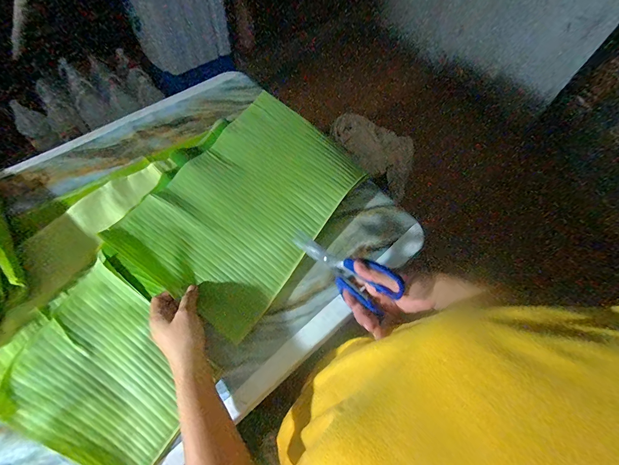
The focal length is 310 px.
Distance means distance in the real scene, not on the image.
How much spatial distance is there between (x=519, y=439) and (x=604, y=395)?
5.5cm

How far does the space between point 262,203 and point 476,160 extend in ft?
1.151

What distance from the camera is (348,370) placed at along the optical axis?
0.378 meters

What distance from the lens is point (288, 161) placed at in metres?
0.575

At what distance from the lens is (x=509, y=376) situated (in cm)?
21.1

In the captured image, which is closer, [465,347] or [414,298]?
[465,347]

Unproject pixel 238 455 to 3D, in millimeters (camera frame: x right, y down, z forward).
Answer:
(-76, 239, 334)

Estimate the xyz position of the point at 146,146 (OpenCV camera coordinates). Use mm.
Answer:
(-317, -168, 609)

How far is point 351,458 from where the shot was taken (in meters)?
0.218

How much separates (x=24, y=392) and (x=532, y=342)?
55.3cm

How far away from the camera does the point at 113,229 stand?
1.618ft

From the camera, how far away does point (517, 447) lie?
176 millimetres

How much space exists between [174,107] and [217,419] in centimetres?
58.9

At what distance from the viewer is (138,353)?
0.437 meters

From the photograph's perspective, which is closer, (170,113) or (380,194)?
(380,194)

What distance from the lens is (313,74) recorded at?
0.616m

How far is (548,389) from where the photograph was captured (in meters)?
0.192

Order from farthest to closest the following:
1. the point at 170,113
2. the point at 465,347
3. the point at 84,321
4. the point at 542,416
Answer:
the point at 170,113 → the point at 84,321 → the point at 465,347 → the point at 542,416

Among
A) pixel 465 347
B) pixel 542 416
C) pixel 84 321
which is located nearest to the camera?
pixel 542 416

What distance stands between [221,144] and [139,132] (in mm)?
176

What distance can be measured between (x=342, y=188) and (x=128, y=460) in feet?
1.544

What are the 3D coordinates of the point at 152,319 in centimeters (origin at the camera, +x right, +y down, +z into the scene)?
(-20.5, 11.4, 40.8)
